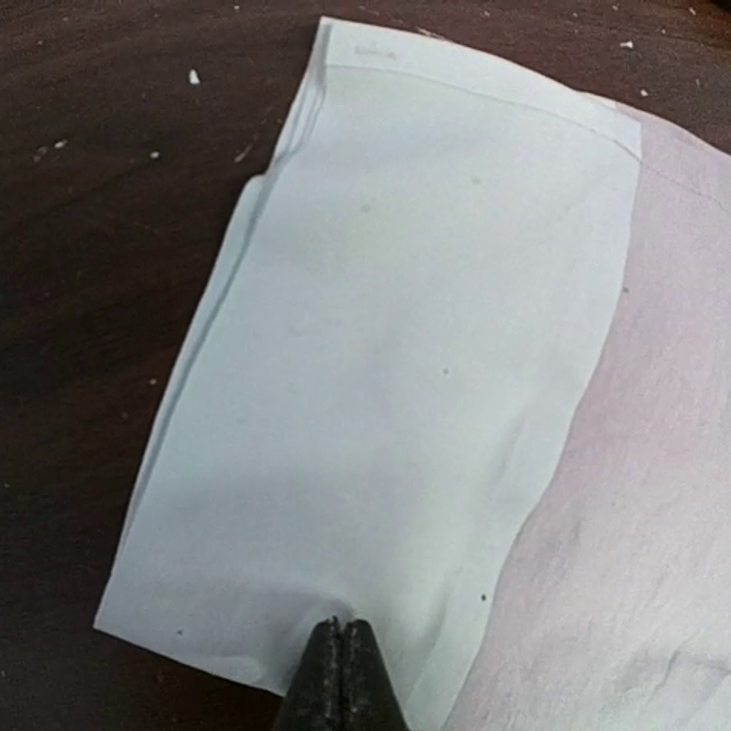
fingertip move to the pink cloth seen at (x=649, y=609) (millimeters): 77 to the right; 8 down; 7 forward
